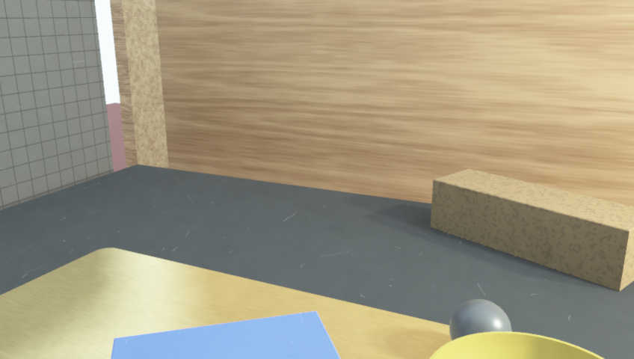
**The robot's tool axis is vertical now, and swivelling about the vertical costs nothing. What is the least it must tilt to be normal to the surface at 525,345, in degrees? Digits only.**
73

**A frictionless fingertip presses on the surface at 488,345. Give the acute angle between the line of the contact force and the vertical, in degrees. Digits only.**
72

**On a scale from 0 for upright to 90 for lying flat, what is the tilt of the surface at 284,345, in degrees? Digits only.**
90

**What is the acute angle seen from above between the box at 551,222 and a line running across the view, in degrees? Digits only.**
49

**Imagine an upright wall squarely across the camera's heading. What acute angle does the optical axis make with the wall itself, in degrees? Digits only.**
74

